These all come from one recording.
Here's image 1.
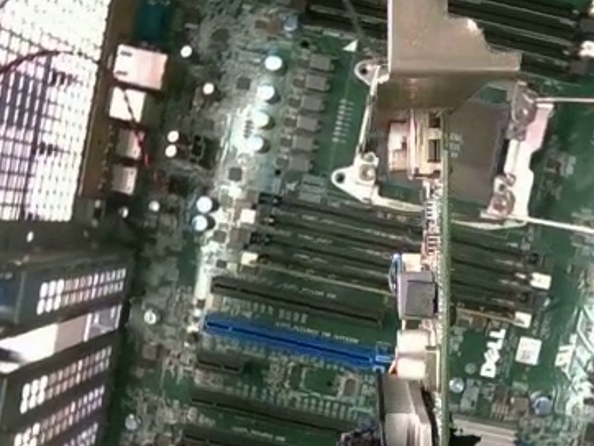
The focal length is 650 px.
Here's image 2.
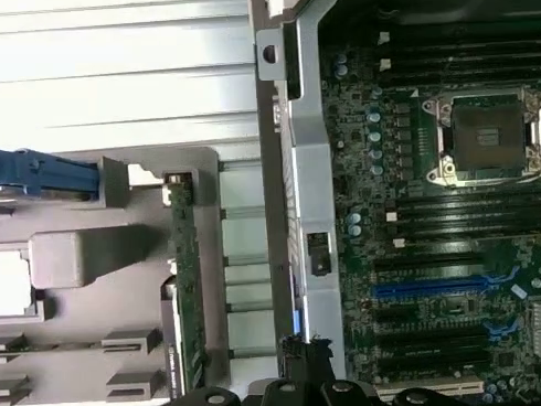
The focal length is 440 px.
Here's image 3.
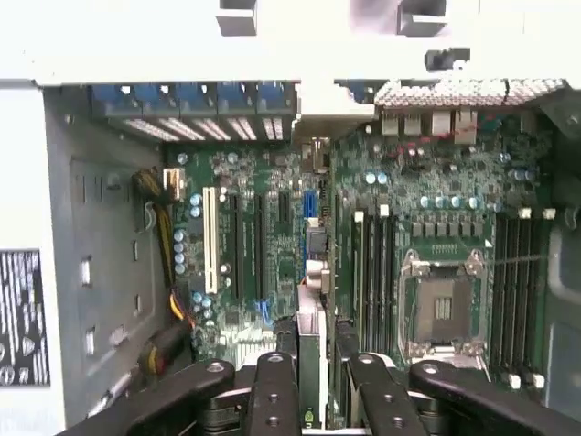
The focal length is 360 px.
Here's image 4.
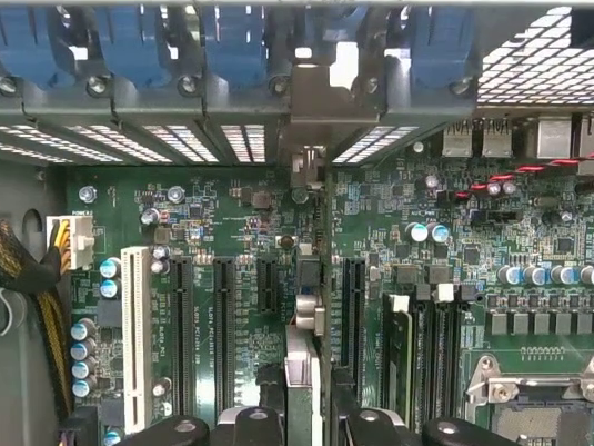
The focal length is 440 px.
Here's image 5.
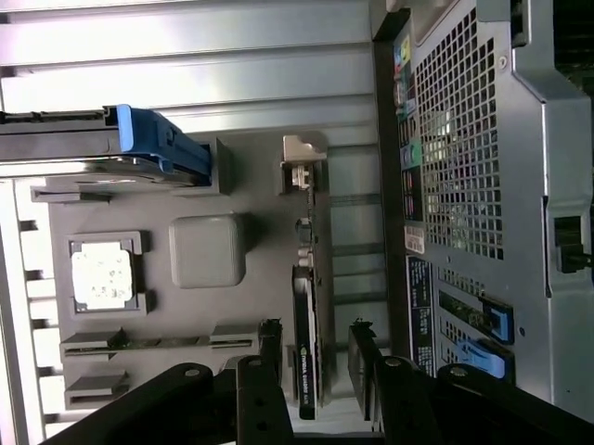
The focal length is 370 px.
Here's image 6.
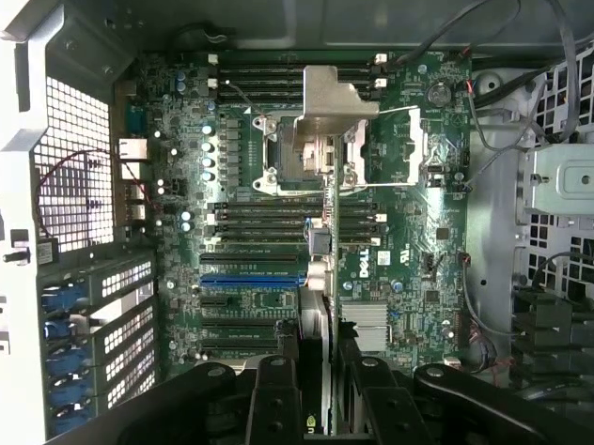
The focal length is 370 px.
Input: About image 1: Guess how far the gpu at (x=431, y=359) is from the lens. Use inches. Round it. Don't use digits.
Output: six inches
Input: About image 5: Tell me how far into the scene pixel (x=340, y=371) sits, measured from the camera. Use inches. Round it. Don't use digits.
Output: twelve inches
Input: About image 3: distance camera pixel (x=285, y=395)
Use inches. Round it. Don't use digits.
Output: three inches
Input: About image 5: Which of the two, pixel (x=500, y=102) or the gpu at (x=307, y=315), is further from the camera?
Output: the gpu at (x=307, y=315)
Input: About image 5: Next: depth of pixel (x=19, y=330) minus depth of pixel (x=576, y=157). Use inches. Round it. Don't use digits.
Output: seven inches
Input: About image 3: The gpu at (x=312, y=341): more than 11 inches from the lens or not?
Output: no
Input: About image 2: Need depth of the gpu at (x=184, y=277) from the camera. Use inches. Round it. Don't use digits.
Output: twelve inches
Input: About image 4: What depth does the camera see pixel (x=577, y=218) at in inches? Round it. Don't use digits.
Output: nine inches
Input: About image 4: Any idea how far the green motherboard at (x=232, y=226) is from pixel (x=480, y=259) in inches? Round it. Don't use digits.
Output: five inches
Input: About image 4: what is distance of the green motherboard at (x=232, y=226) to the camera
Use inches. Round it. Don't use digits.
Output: eight inches
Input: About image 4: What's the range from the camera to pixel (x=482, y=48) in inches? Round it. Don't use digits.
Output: four inches
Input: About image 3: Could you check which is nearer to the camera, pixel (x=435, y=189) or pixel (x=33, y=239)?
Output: pixel (x=33, y=239)
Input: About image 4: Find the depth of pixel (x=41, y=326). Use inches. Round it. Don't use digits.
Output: seven inches
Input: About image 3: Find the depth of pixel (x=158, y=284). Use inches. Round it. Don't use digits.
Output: eleven inches
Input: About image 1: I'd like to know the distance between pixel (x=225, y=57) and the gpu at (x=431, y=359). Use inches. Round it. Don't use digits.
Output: nine inches
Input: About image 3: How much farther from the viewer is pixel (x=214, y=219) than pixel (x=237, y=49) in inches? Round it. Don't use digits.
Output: six inches
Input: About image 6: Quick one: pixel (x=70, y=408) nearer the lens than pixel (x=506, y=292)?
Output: yes
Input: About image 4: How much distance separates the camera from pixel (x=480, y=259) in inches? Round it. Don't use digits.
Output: eight inches
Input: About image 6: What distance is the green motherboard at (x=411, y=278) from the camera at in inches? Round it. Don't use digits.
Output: thirteen inches
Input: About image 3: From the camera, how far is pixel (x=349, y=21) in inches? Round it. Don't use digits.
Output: twelve inches
